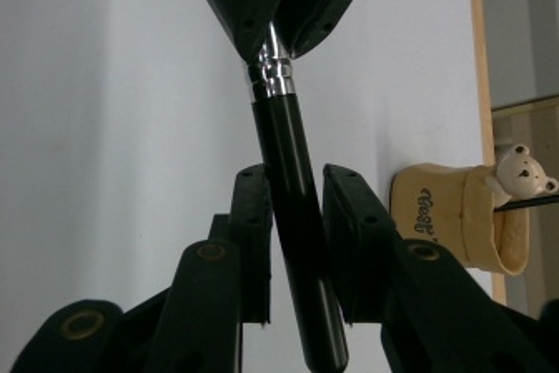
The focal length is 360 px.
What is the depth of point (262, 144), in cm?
8.2
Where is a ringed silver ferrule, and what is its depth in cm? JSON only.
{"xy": [270, 70], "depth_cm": 9.1}
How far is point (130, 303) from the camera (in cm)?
16.4
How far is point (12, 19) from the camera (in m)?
0.146
